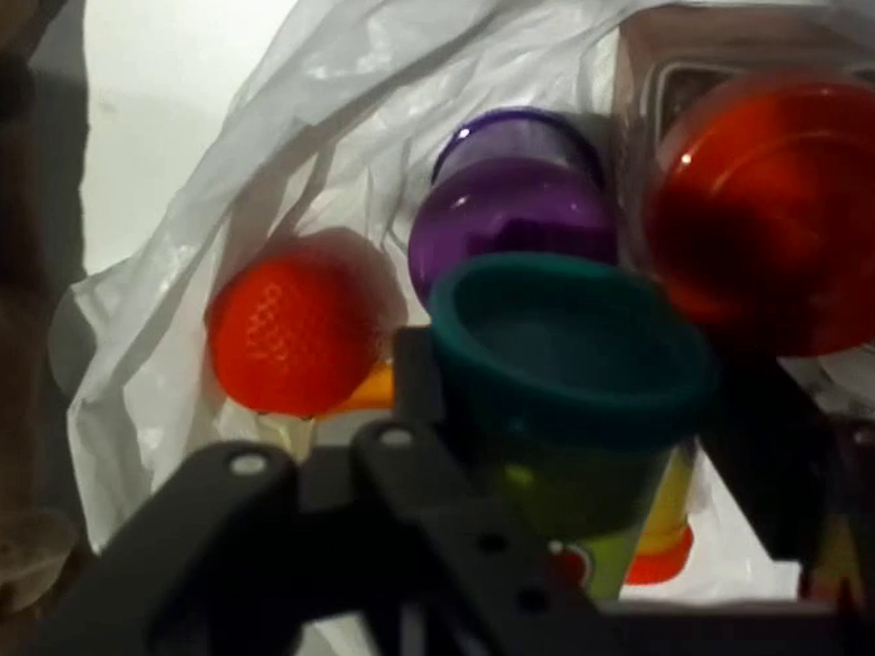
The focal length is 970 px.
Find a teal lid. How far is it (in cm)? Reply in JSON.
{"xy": [575, 360], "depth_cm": 16.0}
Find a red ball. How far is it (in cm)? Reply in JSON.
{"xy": [294, 324], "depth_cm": 23.8}
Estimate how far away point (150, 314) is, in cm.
23.2
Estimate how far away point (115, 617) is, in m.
0.092
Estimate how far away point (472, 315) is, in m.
0.167
